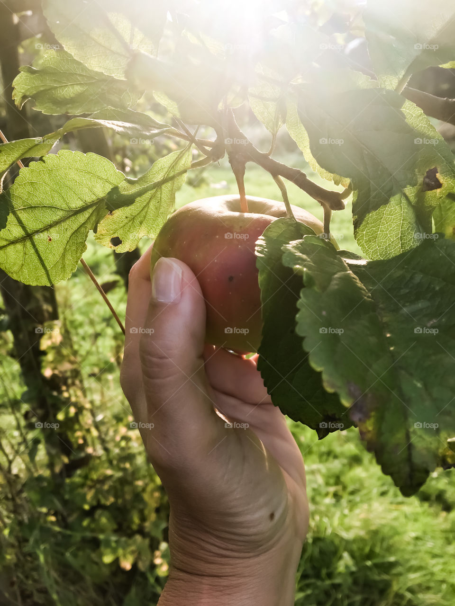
Question: Distance of the apple at 225,261 from the lens, in meters? Reply in plain English.
Answer: The range from the camera to the apple at 225,261 is 0.278 m.

Question: the depth at pixel 170,459, in meters? Reply in plain English.
Answer: Pixel 170,459 appears at a camera distance of 0.310 m.

Question: How far does the thin twig at 283,169 lie from the point of view of this shot, in meters? Reply in plain English.
Answer: From the viewpoint of this photo, the thin twig at 283,169 is 0.260 m away.

